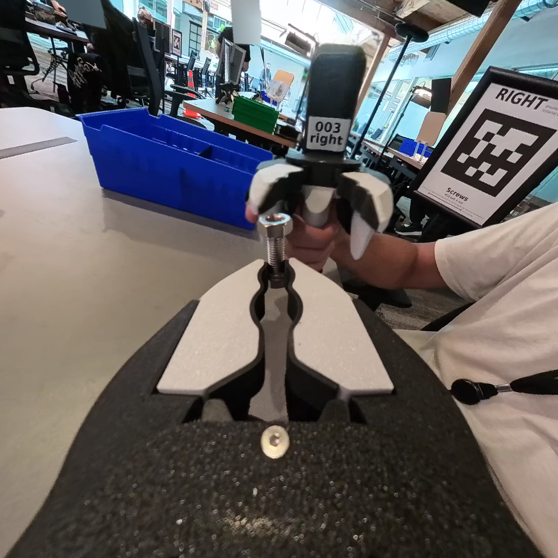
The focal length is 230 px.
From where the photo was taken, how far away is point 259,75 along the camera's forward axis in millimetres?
4656

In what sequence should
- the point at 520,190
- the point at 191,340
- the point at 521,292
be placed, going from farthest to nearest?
the point at 520,190 → the point at 521,292 → the point at 191,340

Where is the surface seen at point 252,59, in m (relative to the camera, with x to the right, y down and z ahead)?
(-0.532, -4.355, 4.637)

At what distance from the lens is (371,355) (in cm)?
7.2

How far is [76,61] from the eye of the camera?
2503 mm

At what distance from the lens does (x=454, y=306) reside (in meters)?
2.04

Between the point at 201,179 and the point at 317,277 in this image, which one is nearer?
the point at 317,277

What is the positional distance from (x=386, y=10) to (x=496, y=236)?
6991 millimetres

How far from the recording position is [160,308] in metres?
0.25

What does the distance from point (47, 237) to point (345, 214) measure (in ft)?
1.12

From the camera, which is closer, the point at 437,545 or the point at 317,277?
the point at 437,545

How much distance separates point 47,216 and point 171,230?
5.80 inches

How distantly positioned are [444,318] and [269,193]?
0.55 metres

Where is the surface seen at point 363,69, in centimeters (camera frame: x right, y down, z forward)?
(6.8, -16.9, 18.9)

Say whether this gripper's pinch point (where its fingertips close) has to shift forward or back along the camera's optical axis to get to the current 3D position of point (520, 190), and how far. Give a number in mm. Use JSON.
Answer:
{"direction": "forward", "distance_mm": 411}

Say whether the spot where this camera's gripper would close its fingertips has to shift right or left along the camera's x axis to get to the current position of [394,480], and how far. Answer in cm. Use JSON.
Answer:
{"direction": "right", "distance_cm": 2.3}

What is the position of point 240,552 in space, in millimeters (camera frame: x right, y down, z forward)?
(-6, 42, 36)

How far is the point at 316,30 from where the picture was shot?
193.73 inches

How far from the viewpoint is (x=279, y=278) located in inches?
5.26

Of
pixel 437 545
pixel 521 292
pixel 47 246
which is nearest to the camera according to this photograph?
pixel 437 545

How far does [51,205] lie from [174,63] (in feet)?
17.53

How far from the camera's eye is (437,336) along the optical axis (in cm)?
41.0

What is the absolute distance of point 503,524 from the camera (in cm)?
4.2

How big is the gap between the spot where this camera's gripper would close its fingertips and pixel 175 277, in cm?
19.9

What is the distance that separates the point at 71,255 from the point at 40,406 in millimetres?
173

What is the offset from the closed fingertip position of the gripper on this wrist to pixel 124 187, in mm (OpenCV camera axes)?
(-258, -144, 250)

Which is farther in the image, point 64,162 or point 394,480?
point 64,162
